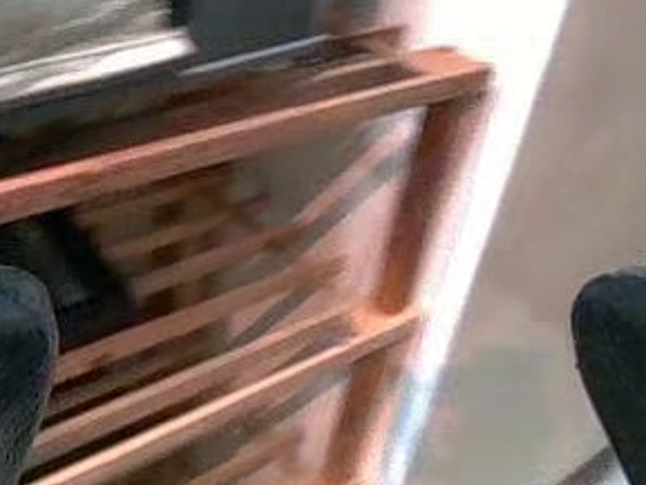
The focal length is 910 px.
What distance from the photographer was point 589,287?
0.103 meters

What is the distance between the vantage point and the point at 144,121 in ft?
1.398

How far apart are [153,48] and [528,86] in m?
0.227

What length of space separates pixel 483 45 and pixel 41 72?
27.1 centimetres

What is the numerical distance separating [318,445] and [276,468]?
0.057m

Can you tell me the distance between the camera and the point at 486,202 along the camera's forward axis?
57.5 centimetres

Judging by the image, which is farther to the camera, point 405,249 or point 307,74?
point 405,249

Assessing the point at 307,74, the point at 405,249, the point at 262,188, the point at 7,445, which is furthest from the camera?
the point at 262,188

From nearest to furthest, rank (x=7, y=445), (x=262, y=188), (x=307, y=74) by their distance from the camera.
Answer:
(x=7, y=445) < (x=307, y=74) < (x=262, y=188)

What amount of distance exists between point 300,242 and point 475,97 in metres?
0.209

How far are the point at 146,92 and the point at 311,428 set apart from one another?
1.367 ft

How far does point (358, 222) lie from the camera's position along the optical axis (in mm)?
650

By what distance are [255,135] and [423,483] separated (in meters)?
0.437

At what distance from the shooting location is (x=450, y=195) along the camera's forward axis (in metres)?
0.584

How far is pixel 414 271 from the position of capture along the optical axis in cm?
62.7

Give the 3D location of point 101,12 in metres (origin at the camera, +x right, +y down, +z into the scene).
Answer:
(-0.091, -0.094, 0.363)

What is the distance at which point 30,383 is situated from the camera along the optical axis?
0.303 feet

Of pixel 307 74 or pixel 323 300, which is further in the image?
pixel 323 300

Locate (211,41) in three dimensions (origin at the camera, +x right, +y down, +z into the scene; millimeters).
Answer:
(-54, -95, 426)

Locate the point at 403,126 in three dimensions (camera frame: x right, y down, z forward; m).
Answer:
(0.049, -0.073, 0.574)

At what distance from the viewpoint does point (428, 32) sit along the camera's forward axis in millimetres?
555

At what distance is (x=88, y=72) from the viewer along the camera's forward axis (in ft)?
1.233

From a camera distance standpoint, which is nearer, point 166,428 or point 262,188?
point 166,428
